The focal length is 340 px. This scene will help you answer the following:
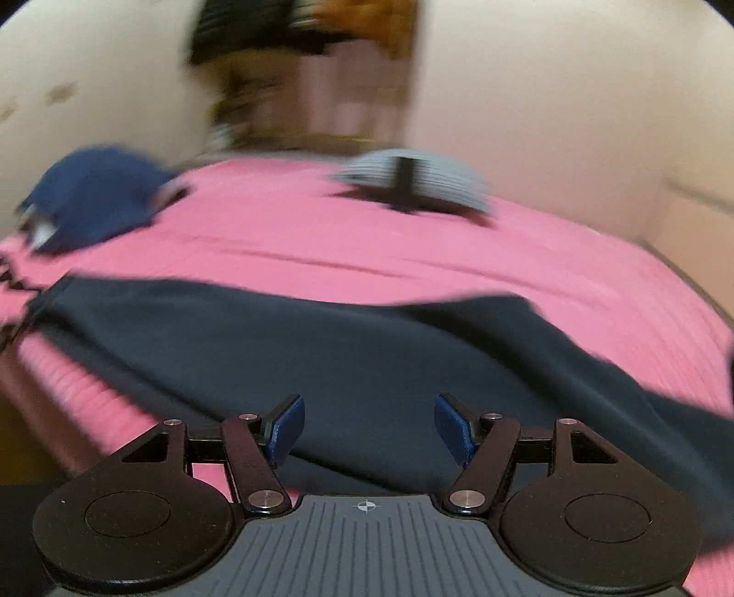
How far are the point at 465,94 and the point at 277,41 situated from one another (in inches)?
33.14

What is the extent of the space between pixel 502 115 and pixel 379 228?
909 millimetres

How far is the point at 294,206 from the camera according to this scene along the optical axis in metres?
0.69

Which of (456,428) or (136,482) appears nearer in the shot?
(136,482)

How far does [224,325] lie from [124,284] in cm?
15.8

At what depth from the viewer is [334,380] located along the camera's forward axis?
0.791 feet

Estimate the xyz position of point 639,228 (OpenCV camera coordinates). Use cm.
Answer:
(113.4, -36.2, 101.9)

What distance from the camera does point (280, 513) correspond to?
55 mm

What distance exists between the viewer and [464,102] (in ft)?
3.56

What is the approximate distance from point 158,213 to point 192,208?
0.08 m

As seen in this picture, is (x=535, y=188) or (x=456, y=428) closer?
(x=456, y=428)

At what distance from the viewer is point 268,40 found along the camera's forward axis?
1.08 metres

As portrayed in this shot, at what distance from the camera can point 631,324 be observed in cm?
38.9

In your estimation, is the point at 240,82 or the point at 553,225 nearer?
the point at 553,225

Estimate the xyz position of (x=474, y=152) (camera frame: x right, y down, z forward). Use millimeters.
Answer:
(441, -640, 1173)

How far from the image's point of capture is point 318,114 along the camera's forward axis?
1.67 m

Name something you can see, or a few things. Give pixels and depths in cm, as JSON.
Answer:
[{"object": "dark navy garment", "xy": [321, 349], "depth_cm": 26.4}, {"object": "pink ribbed fleece blanket", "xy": [413, 239], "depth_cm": 56.7}, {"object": "folded grey garment", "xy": [447, 183], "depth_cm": 72.9}]

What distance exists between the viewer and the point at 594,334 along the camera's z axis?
0.35 m
